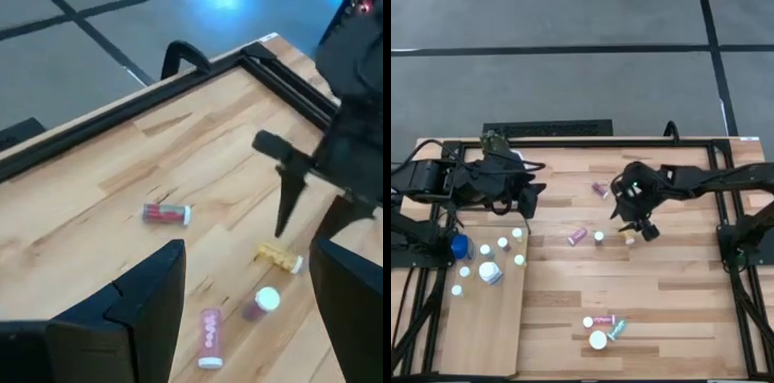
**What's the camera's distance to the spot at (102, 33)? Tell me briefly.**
The spot at (102, 33) sits about 2014 mm away.

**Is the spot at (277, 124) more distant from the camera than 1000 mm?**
no

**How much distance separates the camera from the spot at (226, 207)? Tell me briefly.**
519 mm.

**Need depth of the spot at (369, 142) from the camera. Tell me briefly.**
I'd say 289 mm.

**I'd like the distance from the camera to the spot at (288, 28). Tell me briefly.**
The camera is 2524 mm from the spot at (288, 28).

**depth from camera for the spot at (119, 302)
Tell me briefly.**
67 mm.

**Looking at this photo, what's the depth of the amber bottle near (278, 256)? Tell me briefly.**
It's about 489 mm away.

